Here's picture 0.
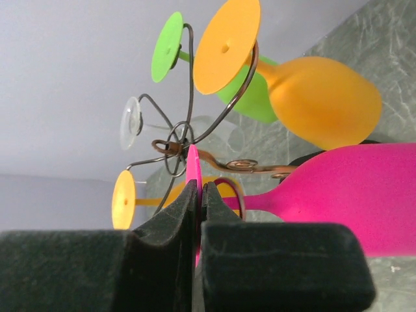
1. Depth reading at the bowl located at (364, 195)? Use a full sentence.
The bowl located at (364, 195) has a depth from the camera of 14.9 centimetres.
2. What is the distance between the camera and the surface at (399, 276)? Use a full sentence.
The estimated depth of the surface at (399, 276) from the camera is 35.3 centimetres.
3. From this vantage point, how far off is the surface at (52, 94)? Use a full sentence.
From where the picture was taken, the surface at (52, 94) is about 55.0 centimetres away.
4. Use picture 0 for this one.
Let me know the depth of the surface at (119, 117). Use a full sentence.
The surface at (119, 117) lies at roughly 66.5 centimetres from the camera.
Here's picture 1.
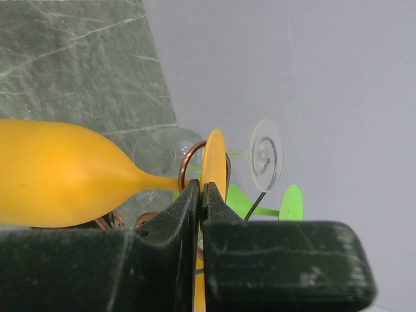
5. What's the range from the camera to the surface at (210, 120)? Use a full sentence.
Seen from the camera, the surface at (210, 120) lies at a depth of 56.1 centimetres.
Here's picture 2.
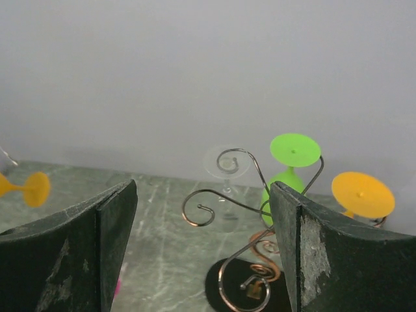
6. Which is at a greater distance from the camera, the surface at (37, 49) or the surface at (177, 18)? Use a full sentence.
Measured from the camera, the farther of the surface at (37, 49) and the surface at (177, 18) is the surface at (37, 49).
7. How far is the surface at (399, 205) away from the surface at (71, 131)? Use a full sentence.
Going straight from the surface at (399, 205) to the surface at (71, 131) covers 89.4 centimetres.
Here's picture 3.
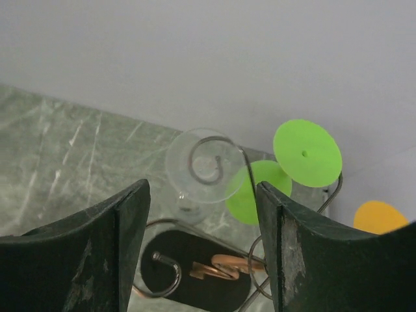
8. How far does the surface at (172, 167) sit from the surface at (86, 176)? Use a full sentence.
Going straight from the surface at (86, 176) to the surface at (172, 167) covers 37.6 centimetres.
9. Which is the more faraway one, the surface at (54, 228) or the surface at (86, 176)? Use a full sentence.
Of the surface at (54, 228) and the surface at (86, 176), the one with the larger depth is the surface at (86, 176).
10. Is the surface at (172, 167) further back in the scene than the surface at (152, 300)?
nope
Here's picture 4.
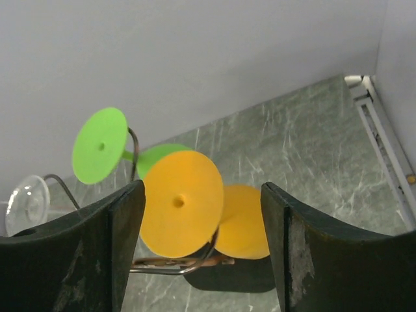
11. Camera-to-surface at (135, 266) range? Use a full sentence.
The z-distance from the camera to the surface at (135, 266) is 28.4 centimetres.
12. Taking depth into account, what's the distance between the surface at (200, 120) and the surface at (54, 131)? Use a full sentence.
From the surface at (200, 120) to the surface at (54, 131) it is 31.3 centimetres.
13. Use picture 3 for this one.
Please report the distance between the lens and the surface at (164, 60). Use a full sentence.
From the lens, the surface at (164, 60) is about 42.2 centimetres away.
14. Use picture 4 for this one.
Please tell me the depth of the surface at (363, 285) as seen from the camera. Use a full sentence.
The distance between the camera and the surface at (363, 285) comes out to 5.4 centimetres.
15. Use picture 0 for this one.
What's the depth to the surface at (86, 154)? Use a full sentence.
Measured from the camera, the surface at (86, 154) is 83.0 centimetres away.
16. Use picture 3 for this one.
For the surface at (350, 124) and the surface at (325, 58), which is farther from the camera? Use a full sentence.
For the surface at (350, 124) versus the surface at (325, 58), the deeper object is the surface at (350, 124).
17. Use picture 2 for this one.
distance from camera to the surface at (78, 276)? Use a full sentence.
The photo places the surface at (78, 276) at a depth of 8.6 centimetres.
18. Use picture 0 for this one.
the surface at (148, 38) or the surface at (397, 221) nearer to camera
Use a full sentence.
The nearer to the camera, of the surface at (148, 38) and the surface at (397, 221), is the surface at (397, 221).
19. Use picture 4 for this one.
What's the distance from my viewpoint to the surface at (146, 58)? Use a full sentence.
Seen from the camera, the surface at (146, 58) lies at a depth of 39.3 centimetres.
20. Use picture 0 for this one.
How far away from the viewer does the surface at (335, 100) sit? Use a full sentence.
Measured from the camera, the surface at (335, 100) is 21.7 centimetres away.
